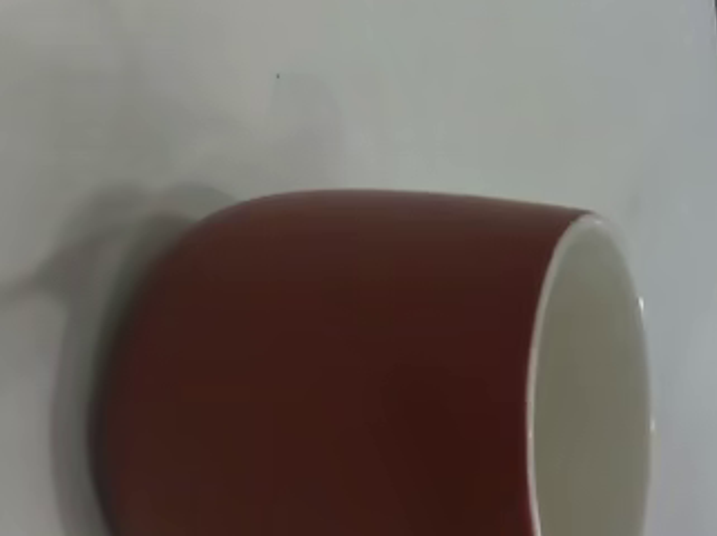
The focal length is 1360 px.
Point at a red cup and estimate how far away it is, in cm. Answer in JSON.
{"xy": [378, 425], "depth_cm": 22.4}
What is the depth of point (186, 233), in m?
0.268
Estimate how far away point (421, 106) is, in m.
0.396
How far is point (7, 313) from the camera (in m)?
0.239
